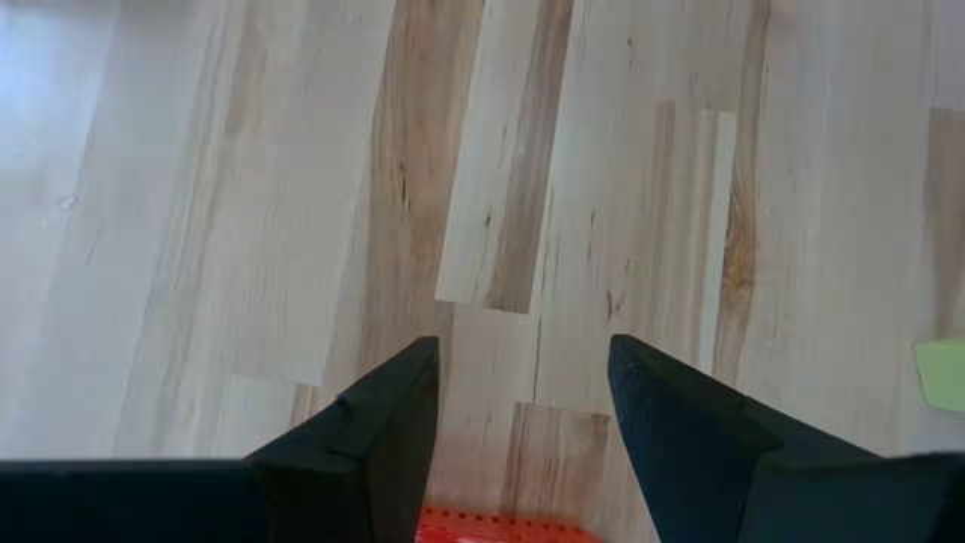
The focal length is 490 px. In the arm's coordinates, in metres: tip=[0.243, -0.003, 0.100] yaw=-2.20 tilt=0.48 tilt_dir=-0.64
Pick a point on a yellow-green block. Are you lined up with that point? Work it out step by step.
Yellow-green block: at (940, 355)
Going straight down, the gripper lands at: (508, 351)
Error right in the image ≈ 0.192 m
Error up in the image ≈ -0.002 m
Image right, in the arm's axes = (cos(yaw), sin(yaw)) = (cos(-2.20), sin(-2.20)) = (-0.589, -0.808)
Image up, in the arm's axes = (-sin(yaw), cos(yaw)) = (0.808, -0.589)
Move = error right · image right + error up · image up = 0.192 · (-0.589, -0.808) + (-0.002) · (0.808, -0.589) = (-0.115, -0.154) m
Target = tip + move = (0.243, -0.003) + (-0.115, -0.154) = (0.128, -0.157) m
Length of the move = √((-0.115)² + (-0.154)²) = 0.192 m
Lined up (within 0.02 m)? 0.192 ≥ 0.02, so no
